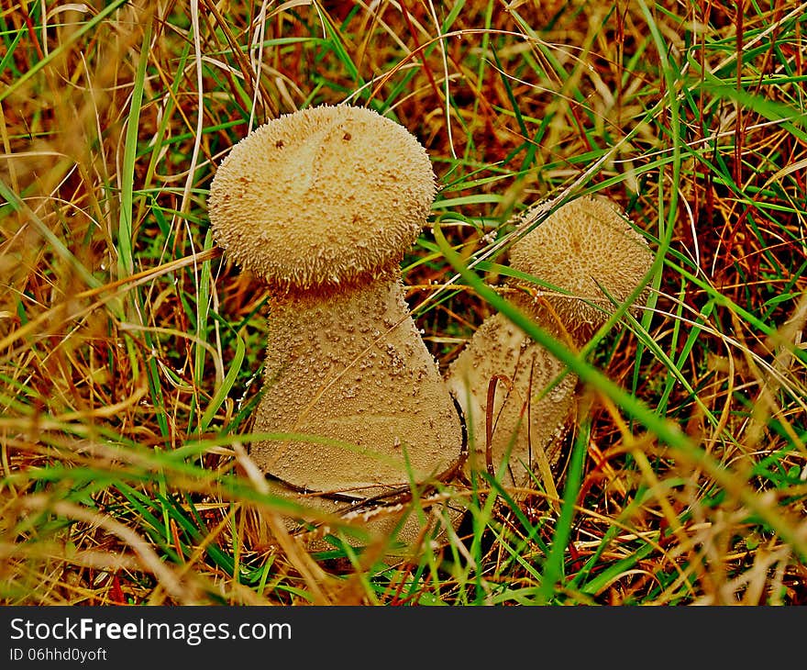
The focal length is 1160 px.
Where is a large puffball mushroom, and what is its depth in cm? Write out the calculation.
Position in the image: (338, 301)
Edge pixels: (308, 111), (366, 496)
Span in the image = sqrt((366 - 308)^2 + (496 - 111)^2) = 389 px
Actual span: about 9.3 cm
Distance = focal length * actual span / span in the image = 1160 * 9.3 / 389 = 27.7 cm
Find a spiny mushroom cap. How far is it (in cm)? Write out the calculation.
Position in the image: (322, 197)
Edge pixels: (212, 223), (432, 170)
Span in the image = sqrt((432 - 212)^2 + (223 - 170)^2) = 226 px
Actual span: about 5.1 cm
Distance = focal length * actual span / span in the image = 1160 * 5.1 / 226 = 26.2 cm
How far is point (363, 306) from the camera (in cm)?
28.1
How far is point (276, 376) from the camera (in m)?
0.295
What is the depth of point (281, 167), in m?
0.262
